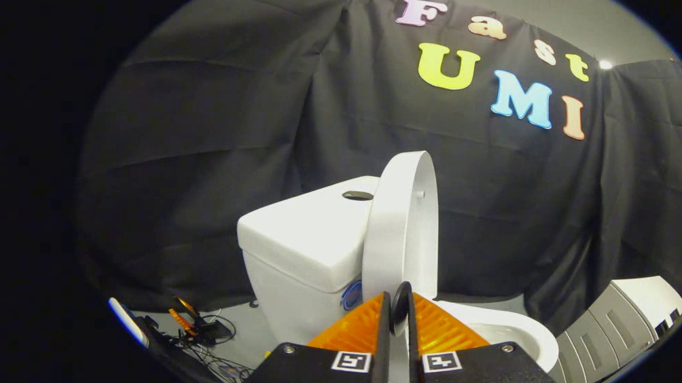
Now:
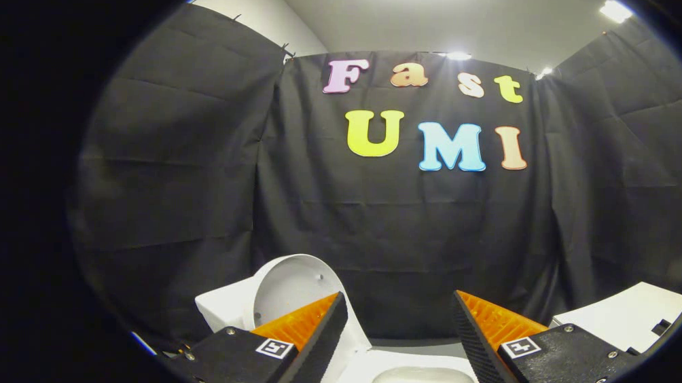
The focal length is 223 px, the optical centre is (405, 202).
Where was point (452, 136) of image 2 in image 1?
[525, 90]
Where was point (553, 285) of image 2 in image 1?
[581, 259]
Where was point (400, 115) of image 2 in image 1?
[476, 57]
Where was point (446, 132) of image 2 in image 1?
[520, 84]
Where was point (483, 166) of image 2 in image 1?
[549, 125]
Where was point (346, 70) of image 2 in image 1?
[423, 8]
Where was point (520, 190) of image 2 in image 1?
[575, 158]
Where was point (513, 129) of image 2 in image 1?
[577, 102]
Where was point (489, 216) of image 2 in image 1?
[544, 174]
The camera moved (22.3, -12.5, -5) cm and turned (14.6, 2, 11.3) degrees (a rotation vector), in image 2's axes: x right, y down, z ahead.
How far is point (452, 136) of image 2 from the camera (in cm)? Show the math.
Same point in image 1: (525, 90)
Lens distortion: too large to triangulate
Depth ≈ 113.1 cm
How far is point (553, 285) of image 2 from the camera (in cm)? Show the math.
Same point in image 1: (581, 259)
Lens distortion: too large to triangulate
Depth ≈ 84.9 cm
